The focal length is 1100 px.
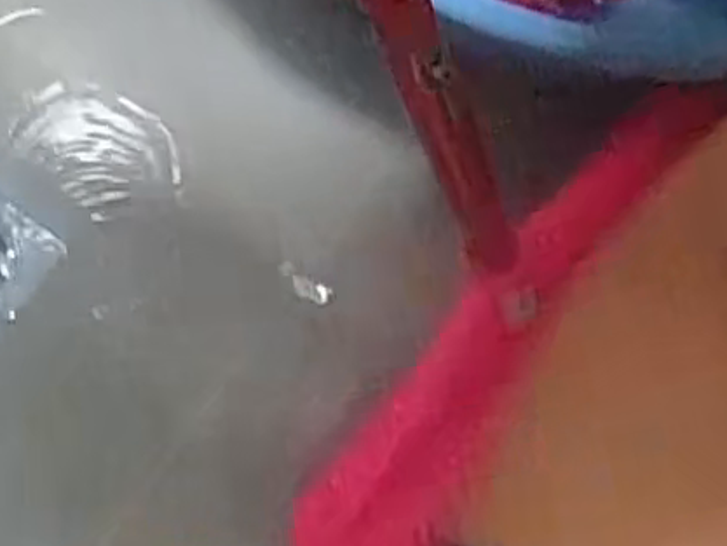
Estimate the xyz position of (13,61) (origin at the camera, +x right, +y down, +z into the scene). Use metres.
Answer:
(-0.219, -0.132, 0.677)

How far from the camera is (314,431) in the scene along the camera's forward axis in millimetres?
631

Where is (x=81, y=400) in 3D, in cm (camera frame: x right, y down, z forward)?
(-16.0, 7.2, 62.4)

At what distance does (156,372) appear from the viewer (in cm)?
63.3

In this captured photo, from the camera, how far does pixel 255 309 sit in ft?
2.13

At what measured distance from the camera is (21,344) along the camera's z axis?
0.63 metres

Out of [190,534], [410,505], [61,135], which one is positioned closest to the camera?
[410,505]

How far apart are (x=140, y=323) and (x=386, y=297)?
0.14 m

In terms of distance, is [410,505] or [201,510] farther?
[201,510]

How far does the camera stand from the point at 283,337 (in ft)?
2.10

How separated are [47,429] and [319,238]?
19.9cm

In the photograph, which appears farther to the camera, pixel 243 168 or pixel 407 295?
pixel 243 168

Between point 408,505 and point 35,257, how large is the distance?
29.2cm

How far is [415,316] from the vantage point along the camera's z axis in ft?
2.10

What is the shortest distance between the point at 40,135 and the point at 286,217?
163mm

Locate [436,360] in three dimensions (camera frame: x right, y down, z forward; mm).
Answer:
(34, 40, 512)

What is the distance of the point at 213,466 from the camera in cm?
62.5

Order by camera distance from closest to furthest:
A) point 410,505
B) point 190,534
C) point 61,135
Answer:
point 410,505 < point 190,534 < point 61,135

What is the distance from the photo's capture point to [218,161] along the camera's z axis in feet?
2.34

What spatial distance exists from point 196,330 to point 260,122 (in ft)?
0.54

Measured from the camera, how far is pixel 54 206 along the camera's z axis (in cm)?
67.4

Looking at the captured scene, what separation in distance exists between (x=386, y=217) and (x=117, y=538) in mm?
248
